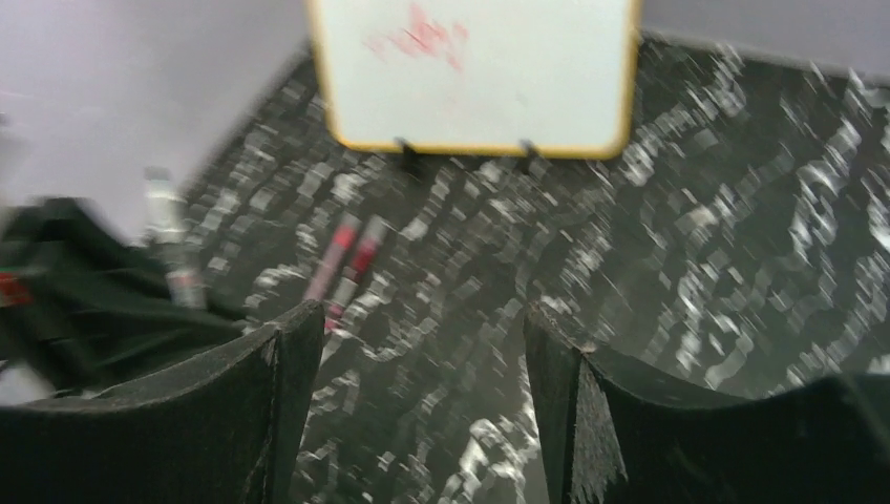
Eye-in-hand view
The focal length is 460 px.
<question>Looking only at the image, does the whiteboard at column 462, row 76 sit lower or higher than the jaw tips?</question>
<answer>higher</answer>
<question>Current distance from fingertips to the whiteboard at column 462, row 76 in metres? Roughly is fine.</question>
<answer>0.40</answer>
